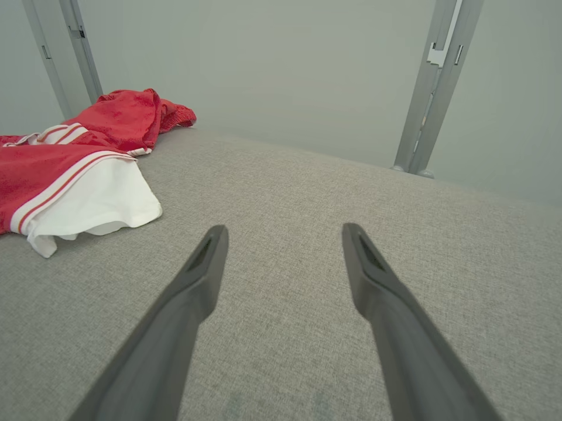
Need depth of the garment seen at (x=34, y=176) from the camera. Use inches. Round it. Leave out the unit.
11
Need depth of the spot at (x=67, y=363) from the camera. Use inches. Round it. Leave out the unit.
7
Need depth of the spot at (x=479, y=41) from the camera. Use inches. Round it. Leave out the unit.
21
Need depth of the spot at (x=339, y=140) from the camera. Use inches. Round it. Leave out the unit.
28
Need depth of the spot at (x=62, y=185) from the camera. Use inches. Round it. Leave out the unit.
12
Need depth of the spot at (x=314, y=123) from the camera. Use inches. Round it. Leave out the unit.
29
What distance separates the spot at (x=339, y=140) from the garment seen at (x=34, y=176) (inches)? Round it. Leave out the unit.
24
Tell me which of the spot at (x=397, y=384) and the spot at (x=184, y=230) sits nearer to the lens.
spot at (x=397, y=384)
